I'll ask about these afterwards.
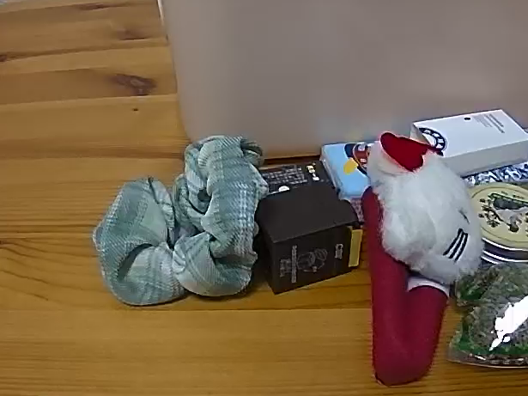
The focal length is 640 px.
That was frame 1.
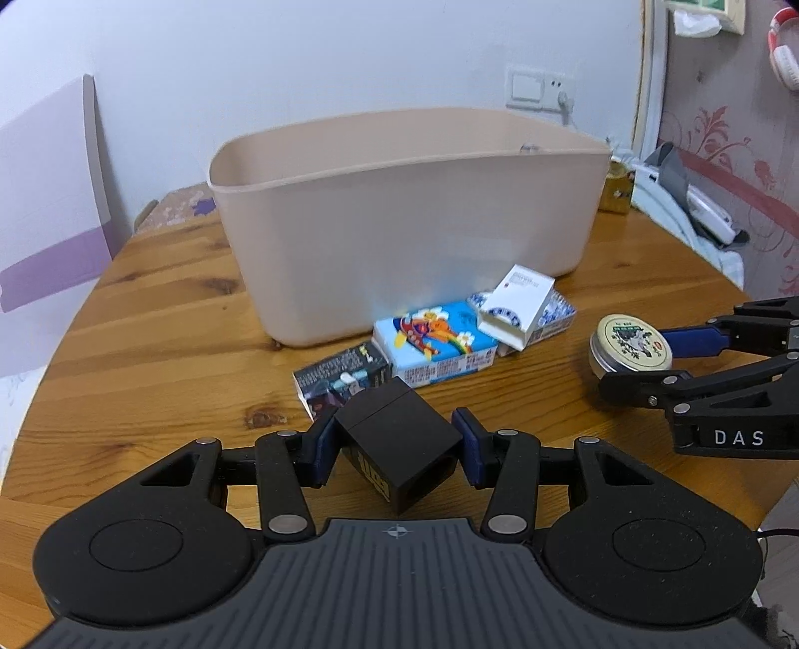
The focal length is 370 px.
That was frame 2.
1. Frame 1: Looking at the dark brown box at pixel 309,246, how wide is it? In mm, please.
~44 millimeters.
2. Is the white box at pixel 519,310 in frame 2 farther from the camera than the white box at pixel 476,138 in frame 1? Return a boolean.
False
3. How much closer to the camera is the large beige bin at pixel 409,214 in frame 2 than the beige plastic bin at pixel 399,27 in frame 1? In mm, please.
106 millimeters.
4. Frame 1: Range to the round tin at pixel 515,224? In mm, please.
~294 millimeters.
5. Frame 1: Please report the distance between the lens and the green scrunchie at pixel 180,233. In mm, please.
~282 millimeters.
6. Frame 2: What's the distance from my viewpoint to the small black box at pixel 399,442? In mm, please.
~123 millimeters.
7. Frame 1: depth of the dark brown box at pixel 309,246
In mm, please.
~278 millimeters.
